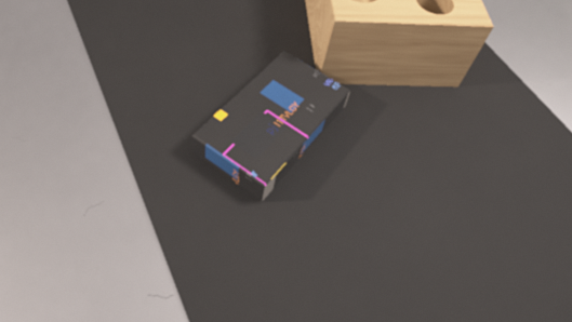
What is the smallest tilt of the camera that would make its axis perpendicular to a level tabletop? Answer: 34°
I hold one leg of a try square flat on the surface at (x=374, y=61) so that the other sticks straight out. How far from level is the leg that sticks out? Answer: 0°
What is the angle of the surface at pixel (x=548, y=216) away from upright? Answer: 90°
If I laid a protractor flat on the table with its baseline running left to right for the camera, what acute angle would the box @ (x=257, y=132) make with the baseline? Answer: 55°
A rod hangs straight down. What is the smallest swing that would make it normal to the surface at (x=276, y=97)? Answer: 0°
